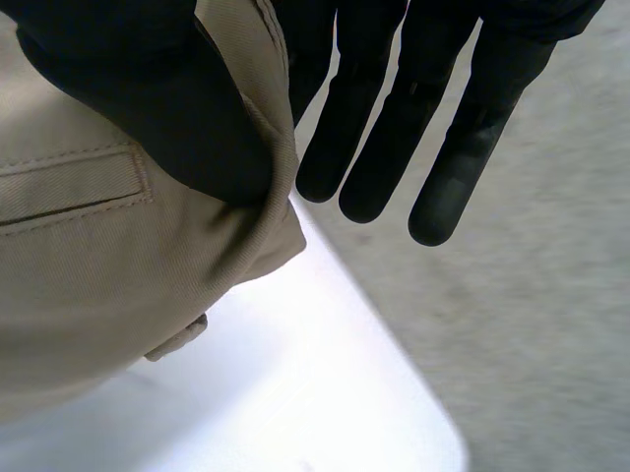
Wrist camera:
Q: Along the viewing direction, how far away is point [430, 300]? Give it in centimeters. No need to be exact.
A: I'd estimate 74 cm.
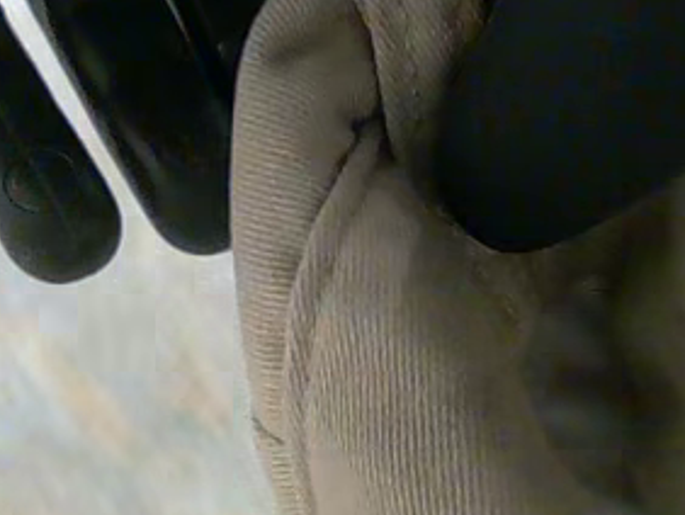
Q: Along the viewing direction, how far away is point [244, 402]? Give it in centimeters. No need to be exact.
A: I'd estimate 60 cm.
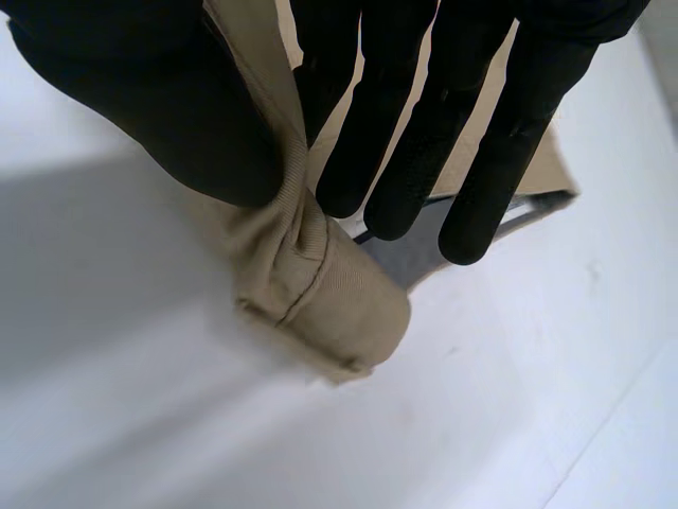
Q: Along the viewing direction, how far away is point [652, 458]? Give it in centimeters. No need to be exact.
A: I'd estimate 38 cm.
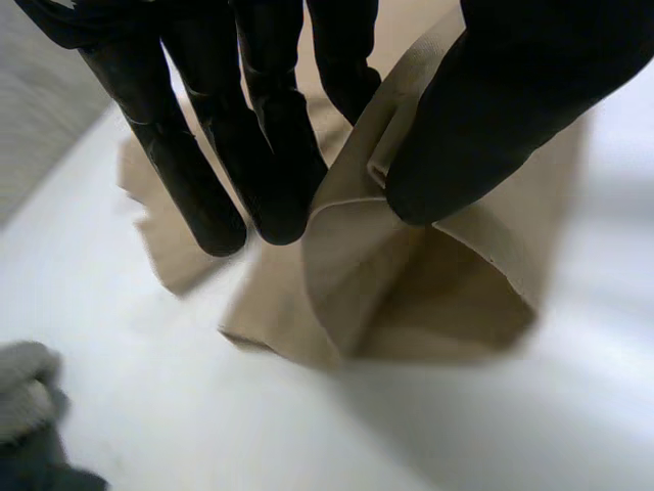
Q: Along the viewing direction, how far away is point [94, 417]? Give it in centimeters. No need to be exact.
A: I'd estimate 30 cm.
